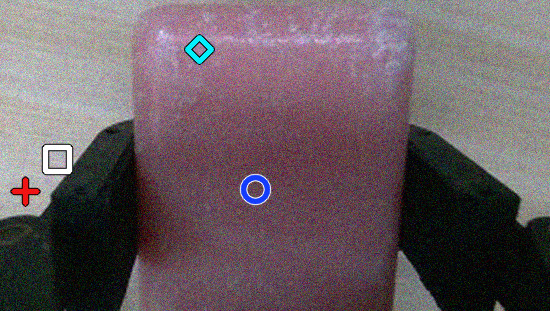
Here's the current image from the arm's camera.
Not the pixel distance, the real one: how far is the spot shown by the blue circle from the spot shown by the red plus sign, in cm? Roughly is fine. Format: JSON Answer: {"value_cm": 9}
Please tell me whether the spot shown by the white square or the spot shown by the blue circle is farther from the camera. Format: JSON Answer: {"value": "spot shown by the white square"}
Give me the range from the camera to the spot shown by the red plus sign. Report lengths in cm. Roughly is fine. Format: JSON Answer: {"value_cm": 13}
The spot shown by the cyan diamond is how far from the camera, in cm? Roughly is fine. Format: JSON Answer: {"value_cm": 6}
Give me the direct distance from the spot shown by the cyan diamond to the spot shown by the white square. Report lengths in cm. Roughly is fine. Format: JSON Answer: {"value_cm": 8}
